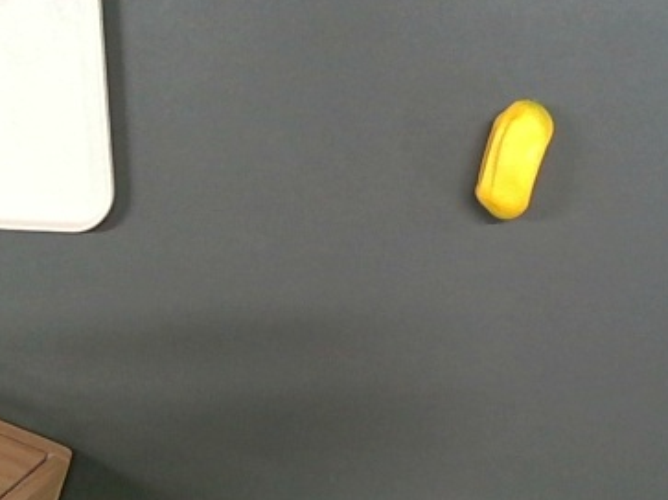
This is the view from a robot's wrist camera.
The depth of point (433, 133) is 52.0 centimetres.
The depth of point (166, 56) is 53.7 centimetres.
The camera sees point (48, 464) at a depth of 59.2 centimetres.
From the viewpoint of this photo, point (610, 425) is 54.7 centimetres away.
